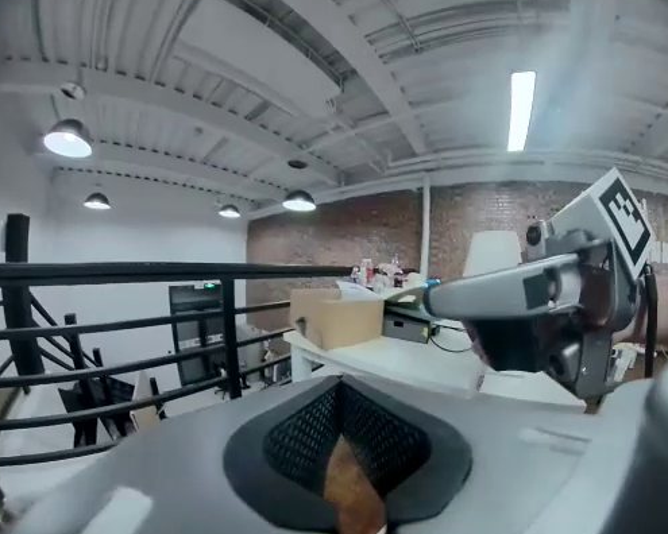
I'd like the distance from the camera to point (420, 167).
(A) 1.71 meters
(B) 3.04 meters
(C) 5.39 meters
(B) 3.04 meters
farther from camera: point (340, 95) or point (342, 212)?
(A) point (342, 212)
(B) point (340, 95)
(A) point (342, 212)
Checking: how far is point (274, 290) from my camera right now?
(A) 10.96 meters
(B) 5.66 meters
(C) 21.20 meters
(B) 5.66 meters
is point (404, 105) behind point (385, 130) depth-wise
(A) No
(B) Yes
(A) No
